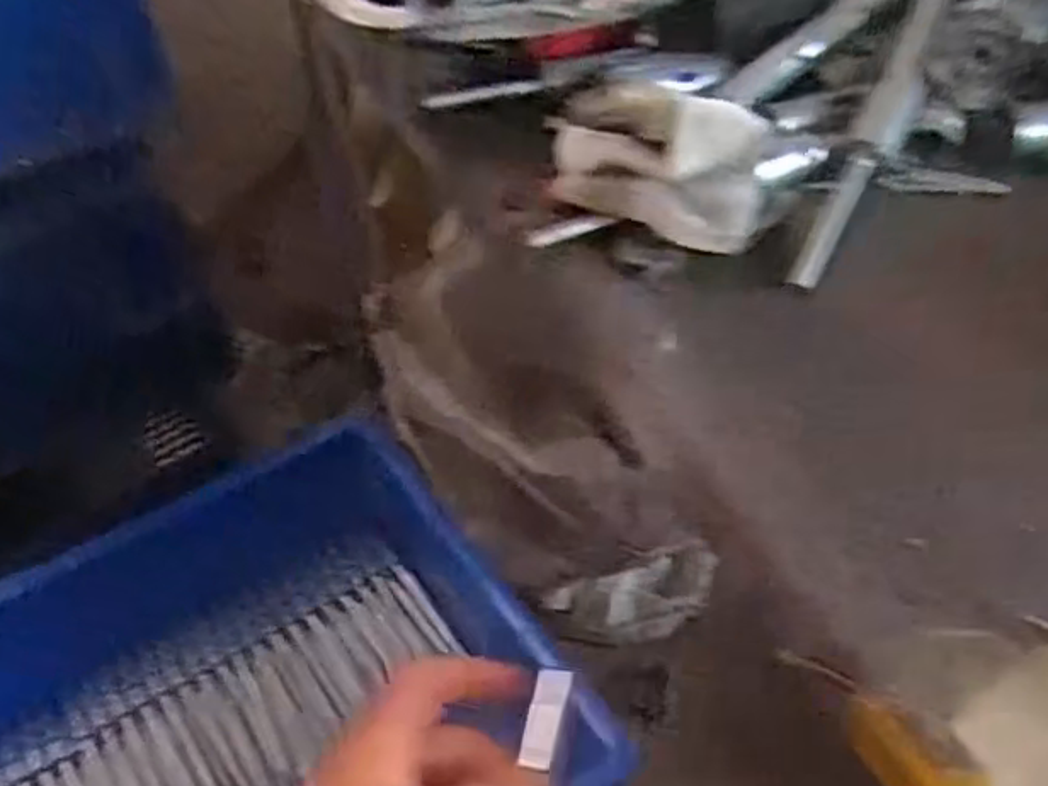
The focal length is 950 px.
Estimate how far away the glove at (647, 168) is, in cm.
38.6
